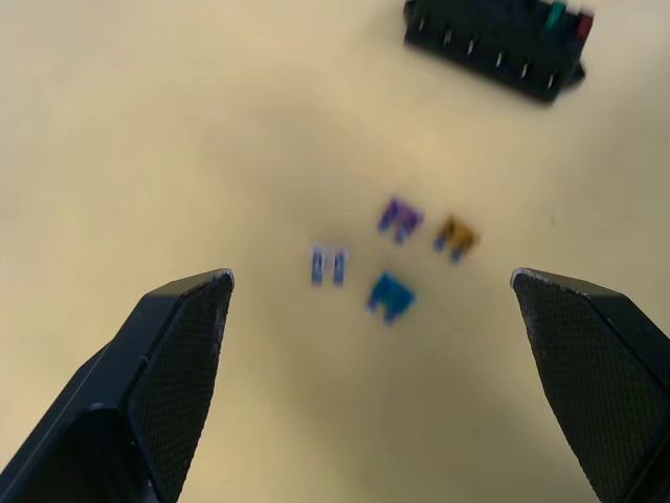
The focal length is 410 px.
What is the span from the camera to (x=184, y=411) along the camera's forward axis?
0.072m

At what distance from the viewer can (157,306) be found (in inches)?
2.78

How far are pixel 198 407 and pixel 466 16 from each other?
0.751ft

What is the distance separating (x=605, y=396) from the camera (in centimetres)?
6.8

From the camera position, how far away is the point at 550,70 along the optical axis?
0.213 m

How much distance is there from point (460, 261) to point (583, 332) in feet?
0.416

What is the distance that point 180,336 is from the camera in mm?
70

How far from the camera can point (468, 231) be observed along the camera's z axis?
0.201 meters

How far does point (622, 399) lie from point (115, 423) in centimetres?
7.6

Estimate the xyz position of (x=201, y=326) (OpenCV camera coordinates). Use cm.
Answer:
(-2.6, 1.5, 8.0)

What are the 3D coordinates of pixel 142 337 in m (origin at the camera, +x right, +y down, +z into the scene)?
(-0.030, 0.014, 0.064)

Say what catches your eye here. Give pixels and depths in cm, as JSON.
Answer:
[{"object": "grey fuse", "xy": [327, 265], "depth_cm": 19.7}, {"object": "purple fuse", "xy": [400, 217], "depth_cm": 20.4}]

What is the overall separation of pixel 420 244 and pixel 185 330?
0.150m

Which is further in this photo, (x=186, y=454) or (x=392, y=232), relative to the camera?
(x=392, y=232)

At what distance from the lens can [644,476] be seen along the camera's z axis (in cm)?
6.0

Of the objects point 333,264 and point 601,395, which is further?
point 333,264

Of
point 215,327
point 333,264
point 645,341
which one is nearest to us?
point 645,341

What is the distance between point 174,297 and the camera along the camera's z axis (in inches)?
2.87
